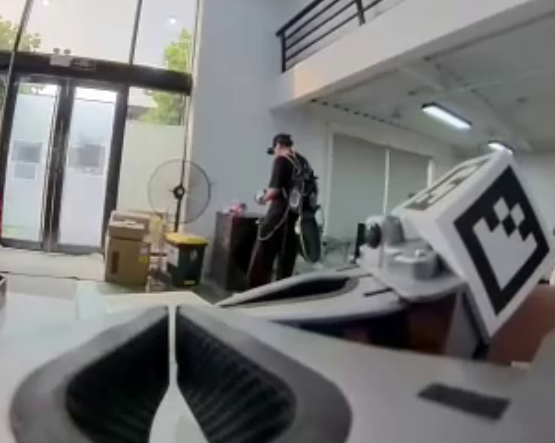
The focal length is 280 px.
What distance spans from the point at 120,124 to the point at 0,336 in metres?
3.430

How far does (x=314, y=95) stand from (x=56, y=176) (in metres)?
3.482

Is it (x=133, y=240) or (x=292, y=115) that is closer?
(x=133, y=240)

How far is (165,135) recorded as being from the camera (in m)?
3.444

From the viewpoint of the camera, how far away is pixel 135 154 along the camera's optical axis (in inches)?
128.04

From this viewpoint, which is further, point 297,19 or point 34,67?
point 297,19

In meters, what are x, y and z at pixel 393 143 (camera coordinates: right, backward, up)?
(2.315, -5.491, 1.427)

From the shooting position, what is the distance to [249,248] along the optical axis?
10.408 feet

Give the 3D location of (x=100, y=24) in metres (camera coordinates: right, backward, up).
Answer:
(-2.268, -2.668, 2.741)

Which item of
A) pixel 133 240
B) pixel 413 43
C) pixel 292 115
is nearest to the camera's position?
pixel 413 43

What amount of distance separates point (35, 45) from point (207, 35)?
2488 mm

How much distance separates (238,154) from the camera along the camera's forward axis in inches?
148.36

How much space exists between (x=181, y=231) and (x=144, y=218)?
1.871 ft

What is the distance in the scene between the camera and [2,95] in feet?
6.858

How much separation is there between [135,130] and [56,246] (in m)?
1.929

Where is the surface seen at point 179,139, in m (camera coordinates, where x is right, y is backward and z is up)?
(-1.309, -3.561, 1.134)

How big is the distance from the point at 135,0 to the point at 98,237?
356.4 centimetres

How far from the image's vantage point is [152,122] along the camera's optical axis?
3.320 m

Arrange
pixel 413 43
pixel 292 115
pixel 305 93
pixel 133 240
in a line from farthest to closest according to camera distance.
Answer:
1. pixel 292 115
2. pixel 305 93
3. pixel 133 240
4. pixel 413 43

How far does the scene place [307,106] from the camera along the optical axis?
4287mm

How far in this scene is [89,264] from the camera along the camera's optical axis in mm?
2767

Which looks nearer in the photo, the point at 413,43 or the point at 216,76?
the point at 413,43

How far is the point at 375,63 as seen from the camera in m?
2.453
